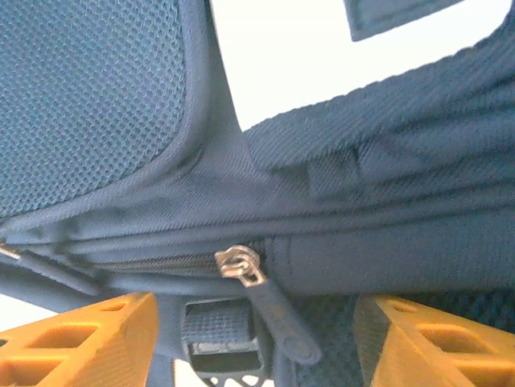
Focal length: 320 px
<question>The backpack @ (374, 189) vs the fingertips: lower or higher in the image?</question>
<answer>higher</answer>
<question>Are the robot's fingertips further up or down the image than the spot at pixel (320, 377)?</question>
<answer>up</answer>
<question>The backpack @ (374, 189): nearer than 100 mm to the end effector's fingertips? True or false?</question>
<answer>true</answer>
